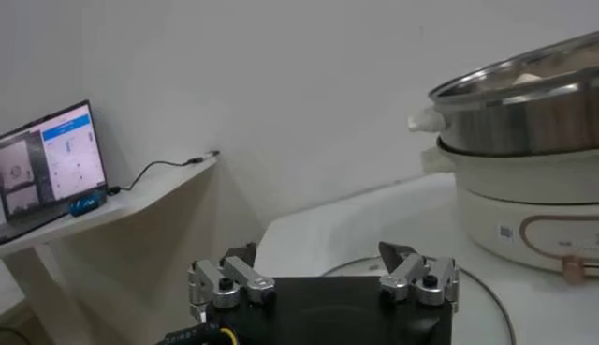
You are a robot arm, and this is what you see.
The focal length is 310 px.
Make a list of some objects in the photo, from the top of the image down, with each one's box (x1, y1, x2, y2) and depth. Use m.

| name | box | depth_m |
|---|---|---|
| stainless steel steamer pot | [409, 32, 599, 157] | 0.275 |
| white electric cooker | [408, 32, 599, 283] | 0.302 |
| laptop | [0, 100, 107, 244] | 0.815 |
| blue electronic device | [69, 190, 107, 217] | 0.568 |

